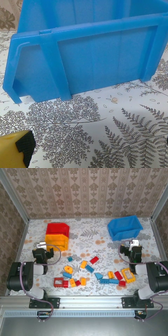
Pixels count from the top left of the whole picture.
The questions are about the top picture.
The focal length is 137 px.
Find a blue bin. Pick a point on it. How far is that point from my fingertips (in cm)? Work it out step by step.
Where the fingertips would meet: pixel (101, 136), depth: about 9.3 cm
Blue bin: pixel (92, 52), depth: about 16.8 cm
Forward = object depth - fingertip depth = 16.8 - 9.3 = 7.5 cm
Right of the fingertips: about -1.0 cm
Down from the fingertips: about -7.4 cm
Total distance = sqrt(forward^2 + right^2 + down^2) = sqrt(7.5^2 + (-1.0)^2 + (-7.4)^2) = 10.6 cm
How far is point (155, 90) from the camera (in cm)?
22.5
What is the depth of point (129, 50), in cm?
18.6
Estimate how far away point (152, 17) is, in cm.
15.3
